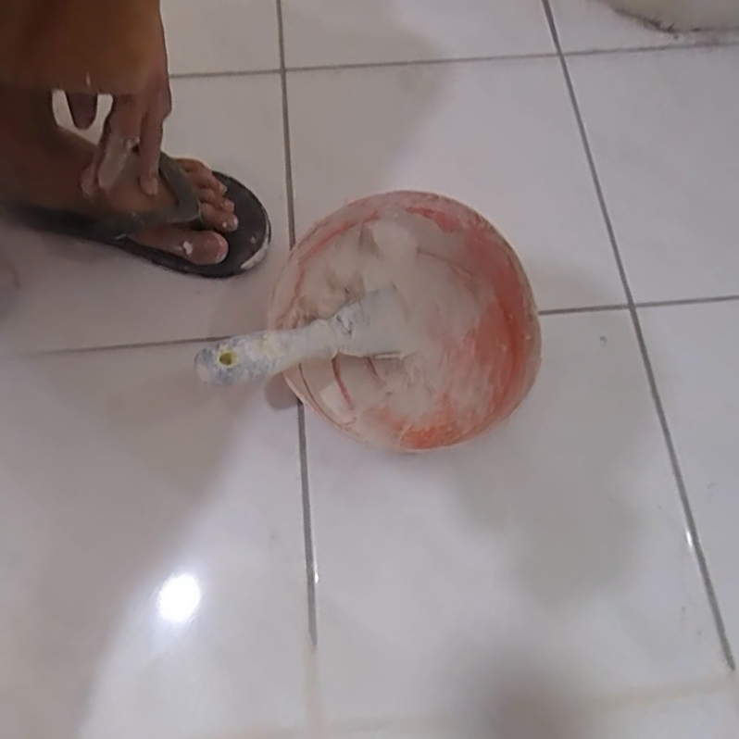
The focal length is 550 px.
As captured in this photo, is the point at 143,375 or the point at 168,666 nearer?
the point at 168,666

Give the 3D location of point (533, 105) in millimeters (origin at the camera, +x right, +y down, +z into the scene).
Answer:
(171, -275, 570)

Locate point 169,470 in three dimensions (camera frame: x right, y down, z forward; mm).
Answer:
(-163, 83, 446)

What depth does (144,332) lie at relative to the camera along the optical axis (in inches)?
18.68

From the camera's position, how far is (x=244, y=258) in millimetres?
482

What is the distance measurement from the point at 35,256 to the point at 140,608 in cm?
31.9

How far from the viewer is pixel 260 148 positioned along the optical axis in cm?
54.3

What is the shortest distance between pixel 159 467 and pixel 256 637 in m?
0.15

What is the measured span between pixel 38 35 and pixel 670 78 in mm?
573

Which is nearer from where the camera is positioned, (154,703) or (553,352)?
(154,703)

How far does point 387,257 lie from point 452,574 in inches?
10.37

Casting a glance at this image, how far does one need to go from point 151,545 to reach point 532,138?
517 mm

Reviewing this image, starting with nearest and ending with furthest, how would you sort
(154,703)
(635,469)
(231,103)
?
(154,703) < (635,469) < (231,103)

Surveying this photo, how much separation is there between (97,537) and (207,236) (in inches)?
10.26

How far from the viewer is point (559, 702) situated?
1.238 feet

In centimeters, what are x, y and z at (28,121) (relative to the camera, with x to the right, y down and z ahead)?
(-26.0, -18.9, 41.7)

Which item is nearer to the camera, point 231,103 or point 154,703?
point 154,703

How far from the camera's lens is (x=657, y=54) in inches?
22.65

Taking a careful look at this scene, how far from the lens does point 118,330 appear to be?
1.557ft

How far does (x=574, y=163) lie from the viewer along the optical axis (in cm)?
54.0

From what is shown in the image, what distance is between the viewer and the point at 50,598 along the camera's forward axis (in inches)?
16.17

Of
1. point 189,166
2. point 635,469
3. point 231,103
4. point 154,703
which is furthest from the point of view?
point 231,103

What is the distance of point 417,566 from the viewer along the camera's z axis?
1.363ft
